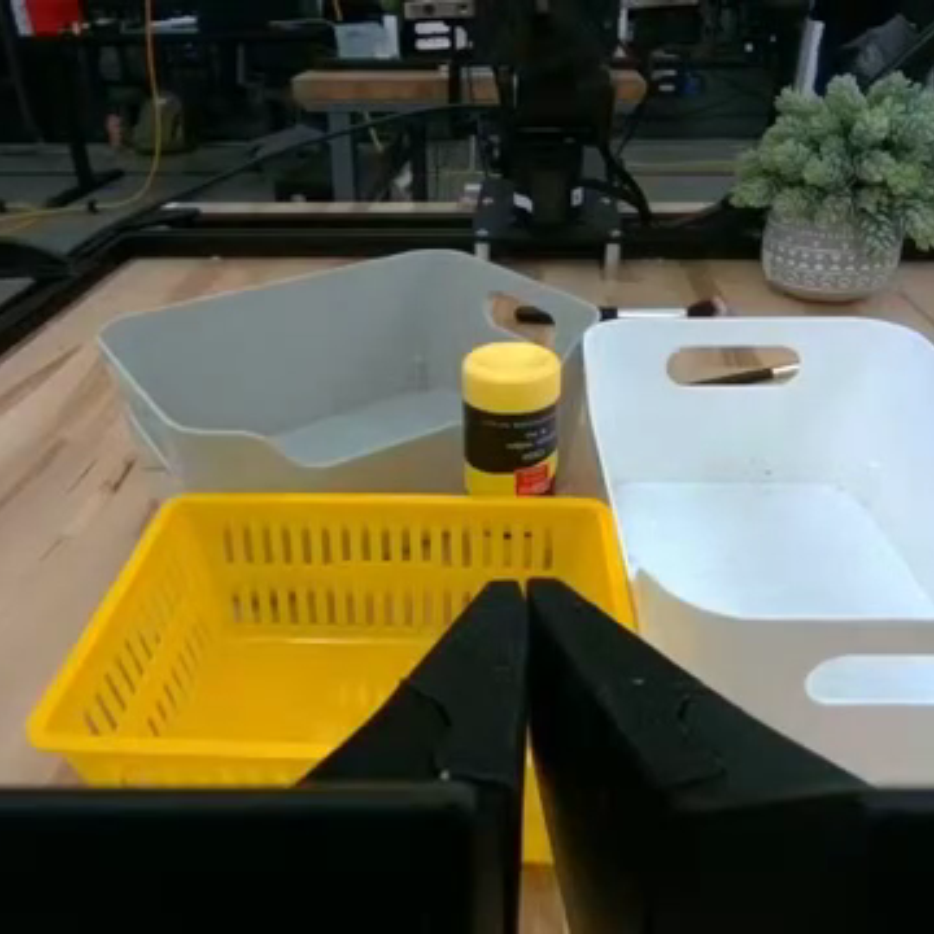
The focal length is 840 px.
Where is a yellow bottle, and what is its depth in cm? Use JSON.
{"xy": [512, 372], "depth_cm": 28.2}
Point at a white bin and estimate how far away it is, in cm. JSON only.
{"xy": [904, 585], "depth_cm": 33.0}
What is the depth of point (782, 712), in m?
0.216
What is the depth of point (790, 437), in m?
0.384
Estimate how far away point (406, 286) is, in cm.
45.7
